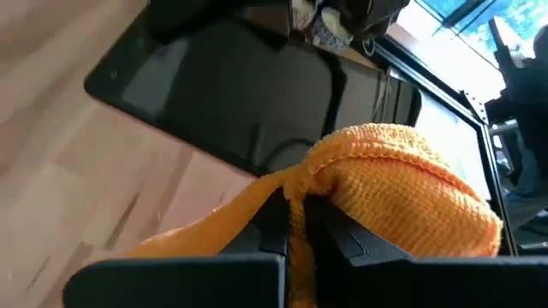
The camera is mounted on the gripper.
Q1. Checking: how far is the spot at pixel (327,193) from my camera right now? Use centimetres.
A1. Maybe 9.6 cm.

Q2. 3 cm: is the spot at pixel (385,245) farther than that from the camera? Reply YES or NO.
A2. YES

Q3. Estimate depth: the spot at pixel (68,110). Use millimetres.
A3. The depth is 215 mm.

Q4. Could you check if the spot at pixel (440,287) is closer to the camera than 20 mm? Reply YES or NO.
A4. NO

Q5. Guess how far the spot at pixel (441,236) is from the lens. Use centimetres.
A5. Approximately 8.9 cm.

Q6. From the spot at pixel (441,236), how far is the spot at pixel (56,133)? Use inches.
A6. I get 9.8 in.

